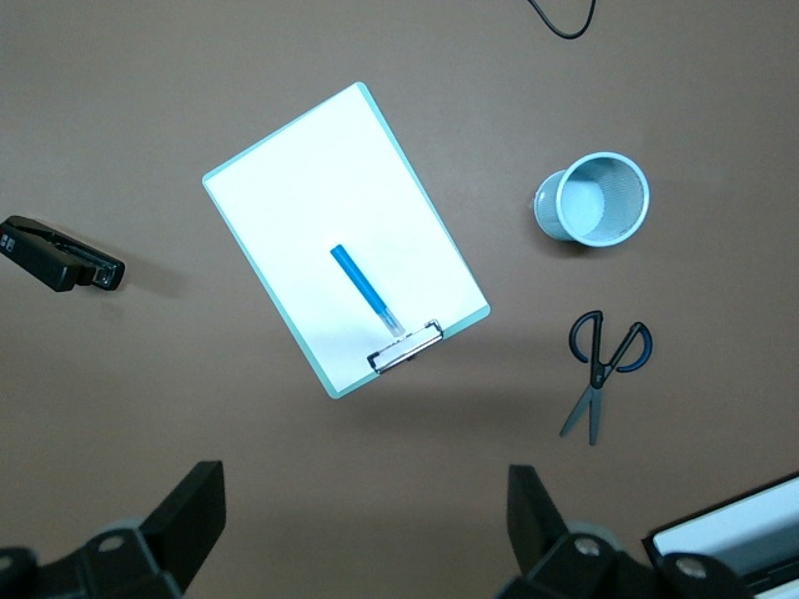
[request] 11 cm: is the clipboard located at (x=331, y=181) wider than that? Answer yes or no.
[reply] yes
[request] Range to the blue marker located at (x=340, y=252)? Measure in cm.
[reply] 55.9
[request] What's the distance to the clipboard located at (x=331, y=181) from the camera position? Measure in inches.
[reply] 22.2
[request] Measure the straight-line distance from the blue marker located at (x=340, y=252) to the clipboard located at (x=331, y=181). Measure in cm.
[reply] 8.4
